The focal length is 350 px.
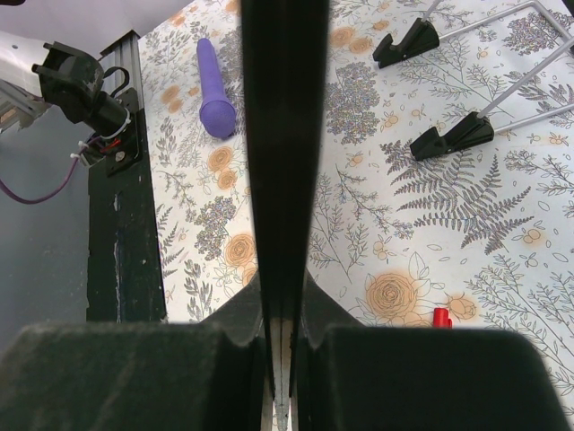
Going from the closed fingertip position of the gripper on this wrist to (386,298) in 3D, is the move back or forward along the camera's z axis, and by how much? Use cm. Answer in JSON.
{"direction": "forward", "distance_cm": 15.8}

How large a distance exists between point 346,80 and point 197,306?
32.7 cm

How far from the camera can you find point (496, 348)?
0.033 m

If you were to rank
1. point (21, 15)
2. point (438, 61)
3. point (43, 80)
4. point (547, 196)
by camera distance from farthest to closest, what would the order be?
point (21, 15)
point (43, 80)
point (438, 61)
point (547, 196)

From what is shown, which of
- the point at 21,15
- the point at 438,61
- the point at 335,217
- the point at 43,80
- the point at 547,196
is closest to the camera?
the point at 547,196

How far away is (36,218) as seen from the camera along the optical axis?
0.613 meters

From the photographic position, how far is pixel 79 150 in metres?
0.639

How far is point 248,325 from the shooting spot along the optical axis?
0.078 metres

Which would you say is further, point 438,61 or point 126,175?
point 126,175

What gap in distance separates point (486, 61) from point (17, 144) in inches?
36.47

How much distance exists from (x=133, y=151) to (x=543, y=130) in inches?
21.39

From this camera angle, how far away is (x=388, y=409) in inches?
1.16

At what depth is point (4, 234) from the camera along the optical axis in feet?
2.085

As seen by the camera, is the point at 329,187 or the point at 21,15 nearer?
the point at 329,187

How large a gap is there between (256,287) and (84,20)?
2.905 ft

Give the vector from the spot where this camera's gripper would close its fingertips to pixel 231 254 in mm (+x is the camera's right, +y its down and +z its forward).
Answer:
(-61, 20, 249)

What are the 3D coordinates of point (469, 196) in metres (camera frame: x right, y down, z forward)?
(0.165, -0.021, 0.317)

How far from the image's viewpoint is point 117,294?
0.447 m

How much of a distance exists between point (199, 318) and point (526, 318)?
29.9 cm

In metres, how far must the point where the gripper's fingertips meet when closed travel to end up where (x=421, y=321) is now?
0.189

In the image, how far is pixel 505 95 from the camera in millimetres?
299

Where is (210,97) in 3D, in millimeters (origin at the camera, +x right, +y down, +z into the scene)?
(-103, -164, 472)

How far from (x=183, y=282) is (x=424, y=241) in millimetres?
267

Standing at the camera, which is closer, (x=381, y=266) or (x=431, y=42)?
(x=381, y=266)

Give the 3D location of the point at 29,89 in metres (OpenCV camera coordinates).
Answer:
(-0.370, -0.187, 0.499)

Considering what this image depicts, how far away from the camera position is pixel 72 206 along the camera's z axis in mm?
582

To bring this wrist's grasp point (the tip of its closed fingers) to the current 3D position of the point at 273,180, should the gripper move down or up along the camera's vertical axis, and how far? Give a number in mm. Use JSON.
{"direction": "up", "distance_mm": 25}
